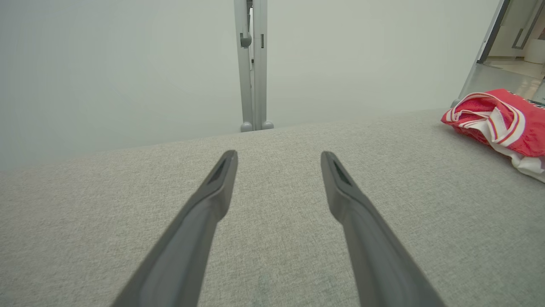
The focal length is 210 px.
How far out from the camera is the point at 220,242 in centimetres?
17.9

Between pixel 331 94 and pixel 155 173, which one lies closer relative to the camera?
pixel 155 173

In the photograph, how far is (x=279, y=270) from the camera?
161 millimetres

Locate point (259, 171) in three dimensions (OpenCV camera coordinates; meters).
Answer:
(-0.019, 0.032, 0.263)

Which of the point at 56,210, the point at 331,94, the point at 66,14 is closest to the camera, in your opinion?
the point at 56,210

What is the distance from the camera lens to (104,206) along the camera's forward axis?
21.1 cm

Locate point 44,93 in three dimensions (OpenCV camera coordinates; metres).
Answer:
(-0.564, -0.128, 0.479)

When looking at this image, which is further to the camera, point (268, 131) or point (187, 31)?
point (187, 31)

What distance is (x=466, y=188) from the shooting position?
24.2 centimetres

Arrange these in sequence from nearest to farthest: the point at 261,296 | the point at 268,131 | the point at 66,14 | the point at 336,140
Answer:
the point at 261,296
the point at 336,140
the point at 268,131
the point at 66,14

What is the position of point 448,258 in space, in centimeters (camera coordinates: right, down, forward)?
(14.7, 9.6, 17.0)

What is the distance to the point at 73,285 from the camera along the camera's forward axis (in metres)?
0.146

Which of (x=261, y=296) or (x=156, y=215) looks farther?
(x=156, y=215)

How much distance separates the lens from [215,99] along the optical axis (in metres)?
0.619

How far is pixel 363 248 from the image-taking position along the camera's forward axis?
64mm

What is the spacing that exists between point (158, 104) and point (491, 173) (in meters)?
0.705

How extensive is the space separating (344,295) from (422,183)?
17.6 centimetres

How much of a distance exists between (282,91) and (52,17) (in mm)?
576

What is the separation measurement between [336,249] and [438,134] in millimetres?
328

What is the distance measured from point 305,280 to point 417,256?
3.93 inches

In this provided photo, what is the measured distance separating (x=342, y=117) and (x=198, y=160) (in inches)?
24.24

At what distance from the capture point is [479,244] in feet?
0.594

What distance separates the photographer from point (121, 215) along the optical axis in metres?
0.201
